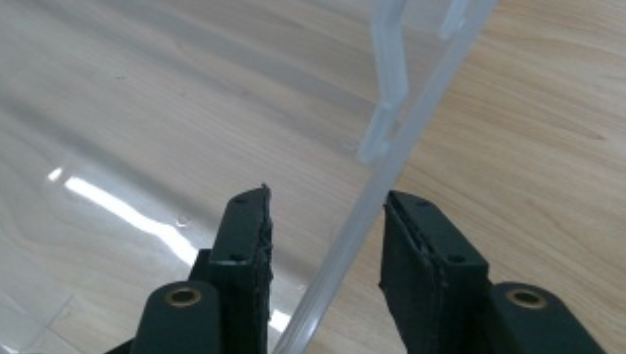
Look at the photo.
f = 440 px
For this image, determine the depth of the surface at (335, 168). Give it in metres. 0.215 metres
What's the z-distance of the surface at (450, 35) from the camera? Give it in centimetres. 27.0 centimetres
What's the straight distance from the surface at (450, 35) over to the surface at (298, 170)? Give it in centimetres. 13.3 centimetres
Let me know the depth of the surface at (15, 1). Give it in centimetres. 26.7 centimetres
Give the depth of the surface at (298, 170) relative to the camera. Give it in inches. 8.4 inches
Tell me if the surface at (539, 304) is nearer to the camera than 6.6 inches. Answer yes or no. yes
